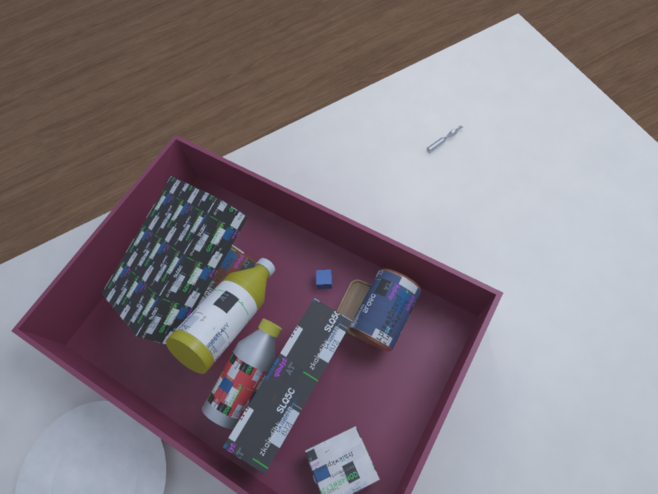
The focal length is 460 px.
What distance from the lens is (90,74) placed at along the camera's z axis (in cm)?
199.7

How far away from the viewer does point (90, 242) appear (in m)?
0.727

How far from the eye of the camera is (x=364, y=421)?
27.45 inches

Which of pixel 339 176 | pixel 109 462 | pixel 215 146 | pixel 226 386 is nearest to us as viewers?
pixel 226 386

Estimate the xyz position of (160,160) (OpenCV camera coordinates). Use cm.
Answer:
(-29.0, -15.0, 78.5)

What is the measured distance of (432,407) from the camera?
0.698 m

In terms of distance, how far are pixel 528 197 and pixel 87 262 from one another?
77.1 centimetres

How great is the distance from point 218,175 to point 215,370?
1.141 ft

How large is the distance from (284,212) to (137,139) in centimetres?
128.2

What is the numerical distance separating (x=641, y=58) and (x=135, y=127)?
2044mm

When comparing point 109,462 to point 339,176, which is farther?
point 339,176

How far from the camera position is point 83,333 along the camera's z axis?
0.789m

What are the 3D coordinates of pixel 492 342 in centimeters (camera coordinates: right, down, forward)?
(26.3, 15.4, 73.3)

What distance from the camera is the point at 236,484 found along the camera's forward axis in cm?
57.0

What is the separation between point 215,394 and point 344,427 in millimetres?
214

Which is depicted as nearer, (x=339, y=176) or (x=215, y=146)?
(x=339, y=176)

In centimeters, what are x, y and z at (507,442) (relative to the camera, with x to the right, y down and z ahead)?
(26.4, 28.9, 67.3)

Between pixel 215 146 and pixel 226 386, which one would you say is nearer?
pixel 226 386

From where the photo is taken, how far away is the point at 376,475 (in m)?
0.628

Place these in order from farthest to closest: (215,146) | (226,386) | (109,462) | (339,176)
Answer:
1. (215,146)
2. (339,176)
3. (109,462)
4. (226,386)

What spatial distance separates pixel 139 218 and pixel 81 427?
0.350m

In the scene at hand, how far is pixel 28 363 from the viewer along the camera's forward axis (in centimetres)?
77.8

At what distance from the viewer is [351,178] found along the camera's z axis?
0.877m
